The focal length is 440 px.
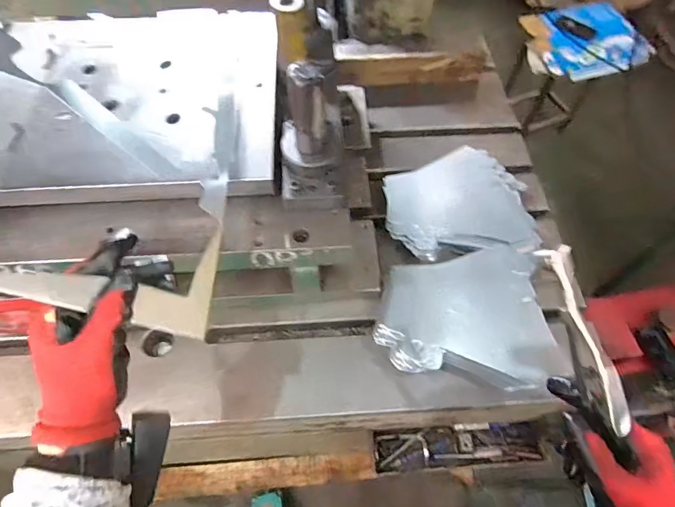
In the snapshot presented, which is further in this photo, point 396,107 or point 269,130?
point 396,107

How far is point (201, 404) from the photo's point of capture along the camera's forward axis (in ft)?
1.972

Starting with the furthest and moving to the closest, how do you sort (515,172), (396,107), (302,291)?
1. (396,107)
2. (515,172)
3. (302,291)

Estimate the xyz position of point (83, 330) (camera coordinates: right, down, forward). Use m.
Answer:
(-0.185, 0.056, 0.317)

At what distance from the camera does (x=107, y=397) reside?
31.7 cm

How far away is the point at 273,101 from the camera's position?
0.580 m

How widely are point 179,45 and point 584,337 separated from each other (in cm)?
64.7

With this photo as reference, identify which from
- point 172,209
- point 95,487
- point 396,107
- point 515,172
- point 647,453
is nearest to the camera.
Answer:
point 95,487

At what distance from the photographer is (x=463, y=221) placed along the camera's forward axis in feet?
2.401

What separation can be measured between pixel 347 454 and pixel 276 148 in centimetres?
99.4

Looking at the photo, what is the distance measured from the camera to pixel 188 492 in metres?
1.198

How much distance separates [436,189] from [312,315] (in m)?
0.324

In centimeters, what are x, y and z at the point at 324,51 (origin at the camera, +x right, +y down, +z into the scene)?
(-2.0, -30.3, 65.4)

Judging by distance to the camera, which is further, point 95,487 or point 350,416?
point 350,416

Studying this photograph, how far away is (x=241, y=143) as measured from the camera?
1.781 ft

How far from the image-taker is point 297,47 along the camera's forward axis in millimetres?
587

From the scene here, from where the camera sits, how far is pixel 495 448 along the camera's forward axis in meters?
0.791

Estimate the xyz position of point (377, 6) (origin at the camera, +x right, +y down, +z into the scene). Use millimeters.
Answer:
(88, -537, 949)

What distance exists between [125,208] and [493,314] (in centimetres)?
50.4

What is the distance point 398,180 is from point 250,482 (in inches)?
37.18

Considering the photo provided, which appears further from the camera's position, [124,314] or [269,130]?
[269,130]

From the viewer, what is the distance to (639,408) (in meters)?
0.606

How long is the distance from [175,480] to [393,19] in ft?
4.292
